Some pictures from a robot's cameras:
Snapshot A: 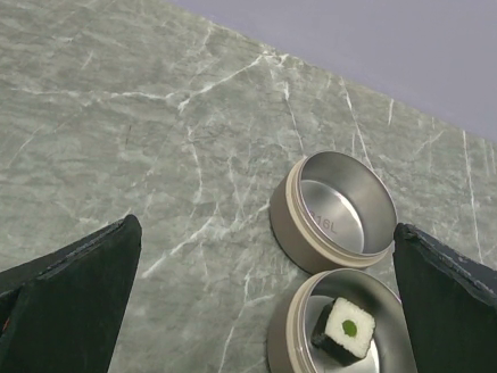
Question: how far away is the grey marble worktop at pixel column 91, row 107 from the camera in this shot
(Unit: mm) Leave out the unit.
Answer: 396

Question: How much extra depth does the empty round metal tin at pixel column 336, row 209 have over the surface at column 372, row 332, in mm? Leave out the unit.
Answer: 85

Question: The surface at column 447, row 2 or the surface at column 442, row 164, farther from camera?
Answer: surface at column 442, row 164

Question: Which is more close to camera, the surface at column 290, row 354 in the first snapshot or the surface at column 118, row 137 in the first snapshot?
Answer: surface at column 290, row 354 in the first snapshot

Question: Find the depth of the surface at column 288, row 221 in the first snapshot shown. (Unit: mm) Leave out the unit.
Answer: 382

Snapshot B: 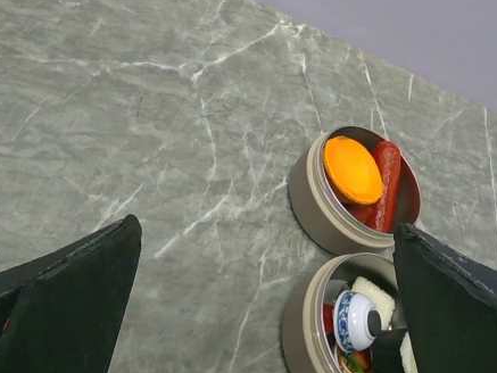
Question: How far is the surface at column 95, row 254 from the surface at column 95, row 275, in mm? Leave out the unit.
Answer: 6

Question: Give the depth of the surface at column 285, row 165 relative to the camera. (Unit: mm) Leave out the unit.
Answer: 417

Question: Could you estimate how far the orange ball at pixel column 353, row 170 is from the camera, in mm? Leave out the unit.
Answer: 367

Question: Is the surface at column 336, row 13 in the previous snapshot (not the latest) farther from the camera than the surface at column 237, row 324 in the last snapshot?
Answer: Yep.

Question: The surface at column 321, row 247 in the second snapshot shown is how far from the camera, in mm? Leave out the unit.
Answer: 383

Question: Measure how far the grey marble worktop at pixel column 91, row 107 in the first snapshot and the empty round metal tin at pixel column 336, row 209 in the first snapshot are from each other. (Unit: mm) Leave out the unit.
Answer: 248

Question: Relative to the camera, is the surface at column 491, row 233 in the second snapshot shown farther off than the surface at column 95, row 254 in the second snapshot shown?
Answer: Yep.

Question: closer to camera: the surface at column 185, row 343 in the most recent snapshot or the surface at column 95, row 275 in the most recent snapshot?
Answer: surface at column 95, row 275 in the most recent snapshot

